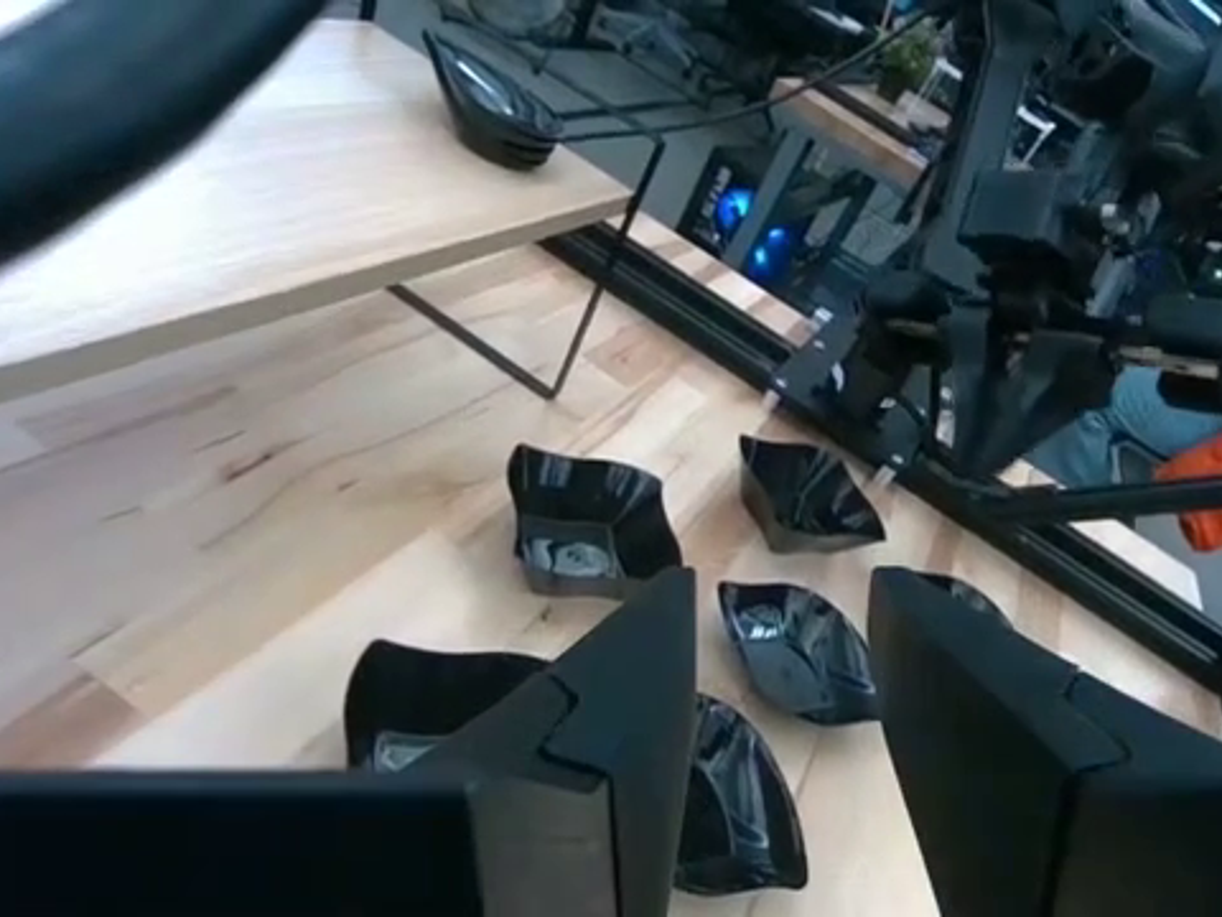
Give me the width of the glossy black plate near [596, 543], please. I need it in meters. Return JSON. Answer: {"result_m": 0.081}
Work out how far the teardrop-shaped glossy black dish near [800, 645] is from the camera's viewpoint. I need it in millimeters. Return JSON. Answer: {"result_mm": 440}
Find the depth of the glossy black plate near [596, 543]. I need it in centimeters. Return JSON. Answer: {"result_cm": 45.0}
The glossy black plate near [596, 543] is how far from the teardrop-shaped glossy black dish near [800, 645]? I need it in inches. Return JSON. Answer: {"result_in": 4.8}
